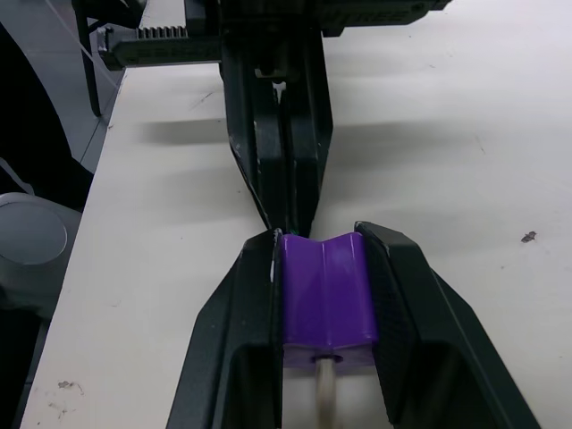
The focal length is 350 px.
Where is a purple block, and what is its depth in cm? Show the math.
Position in the image: (328, 310)
Endpoints: (327, 240), (330, 354)
Size in the image = √((330 - 327)² + (354 - 240)²) = 114 px
Actual size ≈ 2.8 cm
Depth = focal length × actual size / size in the image = 350 × 2.8 / 114 = 8.6 cm
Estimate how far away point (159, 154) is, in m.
0.153
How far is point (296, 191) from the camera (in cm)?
10.2
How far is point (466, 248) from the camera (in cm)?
12.5
